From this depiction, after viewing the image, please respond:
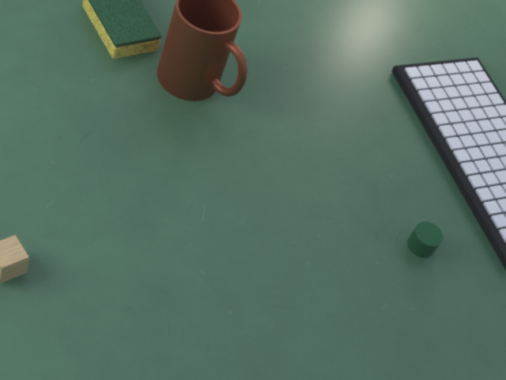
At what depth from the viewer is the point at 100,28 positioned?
114.0cm

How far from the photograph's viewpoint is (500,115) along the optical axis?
1.23m

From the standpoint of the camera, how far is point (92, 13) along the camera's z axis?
1.15 meters

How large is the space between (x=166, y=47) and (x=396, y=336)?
399 millimetres

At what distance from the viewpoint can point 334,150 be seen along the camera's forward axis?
1140 mm

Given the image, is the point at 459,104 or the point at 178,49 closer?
the point at 178,49

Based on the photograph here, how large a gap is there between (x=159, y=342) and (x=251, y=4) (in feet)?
1.66

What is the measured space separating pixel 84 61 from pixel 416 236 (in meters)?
0.42

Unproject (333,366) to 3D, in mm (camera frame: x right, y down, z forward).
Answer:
(78, 171, 965)

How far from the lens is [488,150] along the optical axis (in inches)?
46.58

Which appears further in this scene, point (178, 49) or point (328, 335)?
point (178, 49)

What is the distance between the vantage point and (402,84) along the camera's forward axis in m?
1.23

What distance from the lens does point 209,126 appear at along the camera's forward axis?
111.1 centimetres

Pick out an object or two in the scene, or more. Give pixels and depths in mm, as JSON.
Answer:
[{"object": "cylinder", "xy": [424, 239], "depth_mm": 1063}]

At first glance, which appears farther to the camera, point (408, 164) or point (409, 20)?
point (409, 20)

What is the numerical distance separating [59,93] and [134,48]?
0.11 metres

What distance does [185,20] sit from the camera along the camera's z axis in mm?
1046

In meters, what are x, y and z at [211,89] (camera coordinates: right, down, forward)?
(-0.047, -0.114, 1.125)
